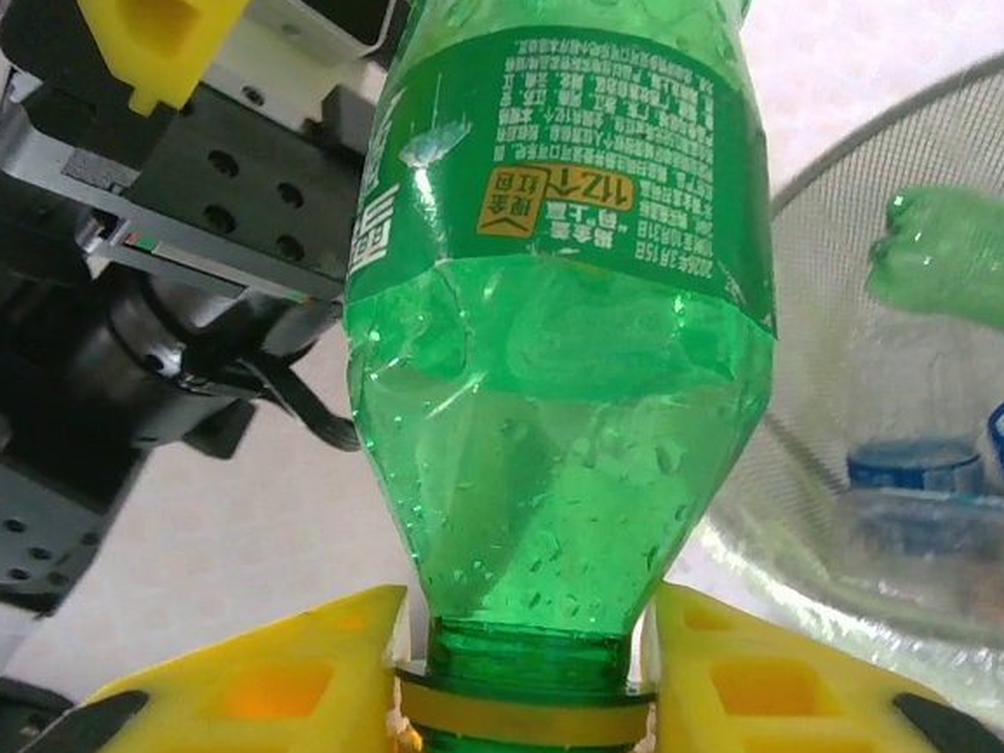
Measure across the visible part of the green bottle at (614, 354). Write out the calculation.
Physical span: about 4.6 cm
Endpoints: (350, 354), (771, 354)
Span in the image = 771 - 350 = 421 px
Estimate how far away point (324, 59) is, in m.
0.203
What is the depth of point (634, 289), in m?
0.066
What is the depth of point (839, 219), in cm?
35.0
